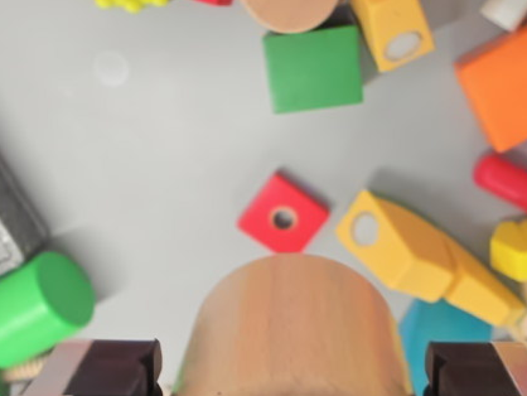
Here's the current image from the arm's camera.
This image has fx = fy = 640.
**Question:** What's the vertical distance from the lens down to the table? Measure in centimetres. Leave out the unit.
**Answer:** 31.1

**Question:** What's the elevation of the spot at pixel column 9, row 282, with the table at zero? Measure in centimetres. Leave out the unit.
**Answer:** 3.0

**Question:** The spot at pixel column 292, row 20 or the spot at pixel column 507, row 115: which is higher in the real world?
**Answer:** spot at pixel column 292, row 20

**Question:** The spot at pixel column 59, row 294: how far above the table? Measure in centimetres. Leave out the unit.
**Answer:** 2.9

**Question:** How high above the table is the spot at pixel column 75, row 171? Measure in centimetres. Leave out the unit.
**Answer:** 0.0

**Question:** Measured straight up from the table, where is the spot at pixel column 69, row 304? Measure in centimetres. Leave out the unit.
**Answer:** 2.7

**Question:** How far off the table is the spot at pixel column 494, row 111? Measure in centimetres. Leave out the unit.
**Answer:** 2.1

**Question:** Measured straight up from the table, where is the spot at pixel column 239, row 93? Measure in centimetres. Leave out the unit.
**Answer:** 0.0

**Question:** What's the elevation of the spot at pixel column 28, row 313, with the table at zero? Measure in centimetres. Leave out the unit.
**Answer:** 3.9

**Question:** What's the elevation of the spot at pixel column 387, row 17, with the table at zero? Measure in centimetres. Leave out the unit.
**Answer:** 5.4

